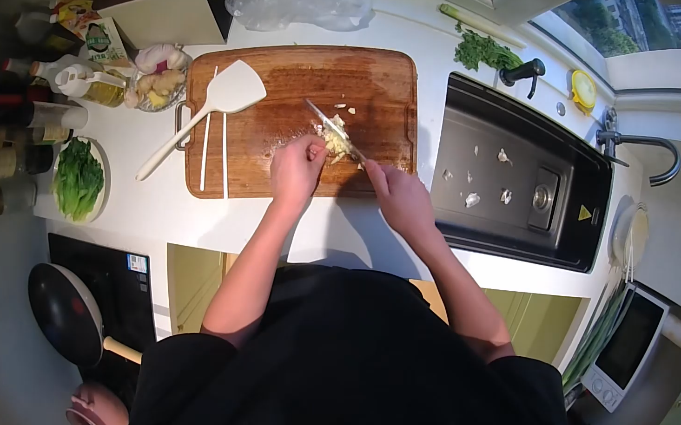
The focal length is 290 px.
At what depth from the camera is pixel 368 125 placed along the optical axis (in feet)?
1.694

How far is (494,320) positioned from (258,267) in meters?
0.353

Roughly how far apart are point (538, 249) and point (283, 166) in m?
0.952

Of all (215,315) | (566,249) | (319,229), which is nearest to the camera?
(215,315)

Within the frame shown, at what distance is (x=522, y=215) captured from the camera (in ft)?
2.801

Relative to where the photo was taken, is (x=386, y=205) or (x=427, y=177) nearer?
(x=386, y=205)

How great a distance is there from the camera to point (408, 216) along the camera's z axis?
390 millimetres

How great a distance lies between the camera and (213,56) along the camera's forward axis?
0.458 meters

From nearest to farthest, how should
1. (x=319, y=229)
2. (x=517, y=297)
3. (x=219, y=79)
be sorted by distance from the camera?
(x=219, y=79) → (x=319, y=229) → (x=517, y=297)

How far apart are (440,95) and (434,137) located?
93 millimetres

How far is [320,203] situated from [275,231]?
157mm

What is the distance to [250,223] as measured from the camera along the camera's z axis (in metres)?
0.534

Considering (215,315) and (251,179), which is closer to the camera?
(215,315)

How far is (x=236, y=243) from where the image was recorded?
53.5 cm

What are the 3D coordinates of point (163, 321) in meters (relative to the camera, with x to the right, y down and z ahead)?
(-0.484, 0.290, 0.639)

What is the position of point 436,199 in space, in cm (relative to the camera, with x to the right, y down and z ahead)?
(27.3, -4.0, 78.8)

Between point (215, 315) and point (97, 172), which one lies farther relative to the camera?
point (97, 172)

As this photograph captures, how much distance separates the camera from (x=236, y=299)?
0.372 m

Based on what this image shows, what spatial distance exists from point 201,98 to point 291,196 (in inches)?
10.90

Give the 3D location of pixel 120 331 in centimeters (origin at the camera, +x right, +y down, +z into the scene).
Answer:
(-64.1, 33.1, 60.3)

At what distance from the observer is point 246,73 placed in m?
0.466

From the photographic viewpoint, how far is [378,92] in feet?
1.661

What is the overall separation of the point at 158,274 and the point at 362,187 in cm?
55.4
